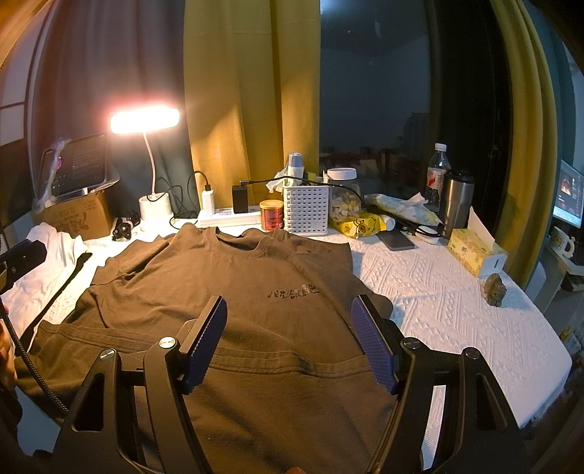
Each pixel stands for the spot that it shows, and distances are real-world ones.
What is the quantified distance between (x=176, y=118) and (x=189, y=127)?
0.250 feet

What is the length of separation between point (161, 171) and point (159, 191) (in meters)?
0.062

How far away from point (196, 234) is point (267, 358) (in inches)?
13.54

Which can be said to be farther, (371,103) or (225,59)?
(371,103)

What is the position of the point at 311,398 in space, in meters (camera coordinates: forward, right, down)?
(0.178, 0.021, 0.156)

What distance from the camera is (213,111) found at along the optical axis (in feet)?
1.470

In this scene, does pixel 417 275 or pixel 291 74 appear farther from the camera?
pixel 291 74

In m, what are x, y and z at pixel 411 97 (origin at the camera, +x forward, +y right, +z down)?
(0.664, 0.486, -0.560)

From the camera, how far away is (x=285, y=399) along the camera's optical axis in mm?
178

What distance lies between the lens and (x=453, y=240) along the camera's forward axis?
15.78 inches

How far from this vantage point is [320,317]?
279 mm

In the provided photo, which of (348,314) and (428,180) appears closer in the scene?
(348,314)

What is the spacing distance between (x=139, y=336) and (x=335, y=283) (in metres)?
0.292

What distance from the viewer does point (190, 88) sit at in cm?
41.7

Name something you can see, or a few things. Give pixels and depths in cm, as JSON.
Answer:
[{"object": "white tablecloth", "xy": [456, 302], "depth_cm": 27.9}, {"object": "basket", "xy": [305, 208], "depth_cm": 47.4}, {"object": "T-shirt", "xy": [255, 291], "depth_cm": 33.1}, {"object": "lit desk lamp", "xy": [145, 120], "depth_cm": 36.8}]

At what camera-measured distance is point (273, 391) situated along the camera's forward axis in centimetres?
18.7

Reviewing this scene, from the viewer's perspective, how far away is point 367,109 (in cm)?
64.6

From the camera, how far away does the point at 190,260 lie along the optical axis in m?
0.401
